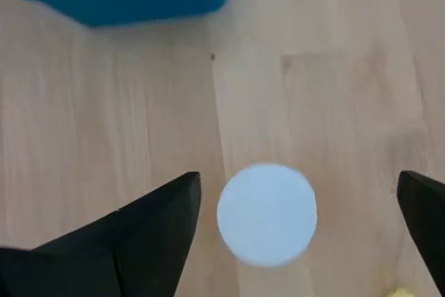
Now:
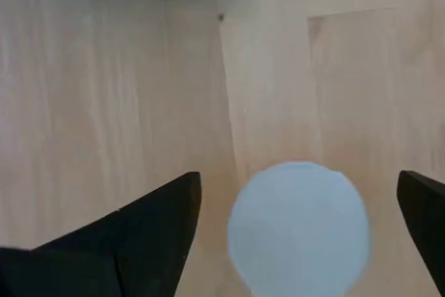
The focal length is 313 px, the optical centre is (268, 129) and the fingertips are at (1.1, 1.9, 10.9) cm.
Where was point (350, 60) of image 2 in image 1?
[313, 88]
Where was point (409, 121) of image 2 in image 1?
[359, 136]
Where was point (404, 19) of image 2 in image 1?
[354, 60]
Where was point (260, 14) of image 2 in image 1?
[243, 54]
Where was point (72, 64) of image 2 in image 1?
[95, 93]
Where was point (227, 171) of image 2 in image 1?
[217, 172]
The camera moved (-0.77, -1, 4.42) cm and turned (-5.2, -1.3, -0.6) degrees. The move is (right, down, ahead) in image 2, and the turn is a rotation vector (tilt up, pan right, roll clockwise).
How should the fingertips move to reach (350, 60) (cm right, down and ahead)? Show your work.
In image 1: (313, 88)
Lens distortion: small
Corrected for the turn = (313, 88) rotated by (5.2, 1.3, 0.6) degrees = (322, 59)
Parallax in x = 322 - 350 = -28 px
Pixels from centre = 322 - 268 = 54 px
Depth = (focal length * move right - pixels from centre * move ahead) / parallax = (313 * (-0.77) - 54 * 4.42) / (-28) = (-241.01 - 238.68) / (-28) = -479.69 / (-28) = 17.1 cm
Right of the camera = (x - centre x) * depth / focal length = (350 - 268) * 17.1 / 313 = 4.5 cm
Down from the camera = (y - centre y) * depth / focal length = (60 - 129) * 17.1 / 313 = -3.8 cm
Offset = (right, down, depth) - fingertips = (4.5, -3.8, 17.1) - (1.1, 1.9, 10.9) = (3.4, -5.7, 6.2) cm
Between the fingers? no
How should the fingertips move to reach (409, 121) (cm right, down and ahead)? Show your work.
In image 1: (359, 136)
Lens distortion: small
Corrected for the turn = (359, 136) rotated by (5.2, 1.3, 0.6) degrees = (367, 109)
Parallax in x = 367 - 409 = -42 px
Pixels from centre = 367 - 268 = 99 px
Depth = (focal length * move right - pixels from centre * move ahead) / parallax = (313 * (-0.77) - 99 * 4.42) / (-42) = (-241.01 - 437.58) / (-42) = -678.59 / (-42) = 16.2 cm
Right of the camera = (x - centre x) * depth / focal length = (409 - 268) * 16.2 / 313 = 7.3 cm
Down from the camera = (y - centre y) * depth / focal length = (121 - 129) * 16.2 / 313 = -0.4 cm
Offset = (right, down, depth) - fingertips = (7.3, -0.4, 16.2) - (1.1, 1.9, 10.9) = (6.2, -2.3, 5.3) cm
Between the fingers? no
